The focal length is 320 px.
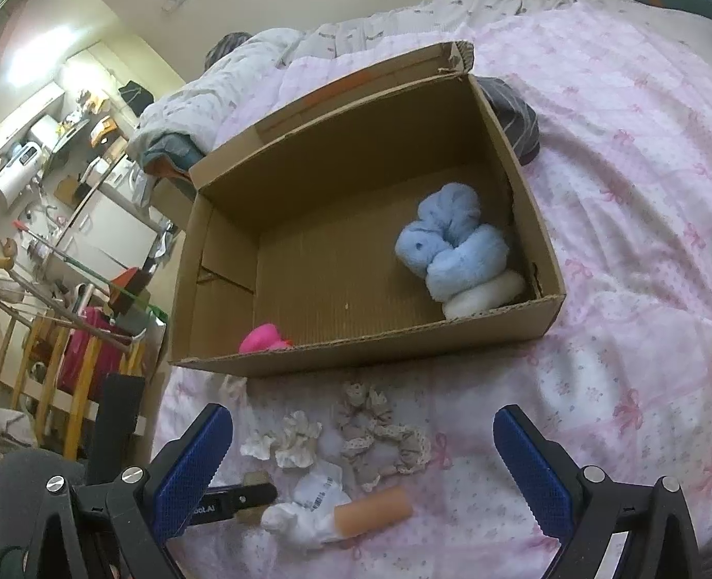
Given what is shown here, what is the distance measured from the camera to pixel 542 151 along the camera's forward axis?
27.6 centimetres

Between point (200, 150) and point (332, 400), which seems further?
point (200, 150)

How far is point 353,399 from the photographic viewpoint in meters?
0.208

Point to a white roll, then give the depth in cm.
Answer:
(486,296), 19.5 cm

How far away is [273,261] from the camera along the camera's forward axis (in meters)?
0.354

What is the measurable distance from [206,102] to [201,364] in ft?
2.199

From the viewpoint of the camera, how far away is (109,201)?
2065 millimetres

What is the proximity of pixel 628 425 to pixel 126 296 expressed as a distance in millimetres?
1928

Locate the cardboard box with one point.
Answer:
[368,352]

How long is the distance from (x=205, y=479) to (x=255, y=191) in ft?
0.940

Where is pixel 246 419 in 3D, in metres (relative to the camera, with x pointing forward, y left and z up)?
(0.269, 0.105, -0.120)

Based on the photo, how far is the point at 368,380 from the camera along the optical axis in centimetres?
23.2

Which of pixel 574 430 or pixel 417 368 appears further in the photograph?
pixel 417 368

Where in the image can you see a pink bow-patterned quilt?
[651,218]

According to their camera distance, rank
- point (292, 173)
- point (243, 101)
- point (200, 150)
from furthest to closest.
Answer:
point (243, 101) > point (200, 150) > point (292, 173)

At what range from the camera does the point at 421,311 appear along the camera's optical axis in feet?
0.826

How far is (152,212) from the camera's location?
2404mm

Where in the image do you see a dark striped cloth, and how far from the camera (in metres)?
(520,115), 0.240 metres

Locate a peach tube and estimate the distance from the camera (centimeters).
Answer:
(375, 510), 16.7 centimeters

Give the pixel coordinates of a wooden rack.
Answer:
(33, 352)

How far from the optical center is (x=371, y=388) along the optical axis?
20.6 cm

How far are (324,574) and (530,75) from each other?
24.57 inches

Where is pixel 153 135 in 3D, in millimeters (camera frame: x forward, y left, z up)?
(503, 418, 328)
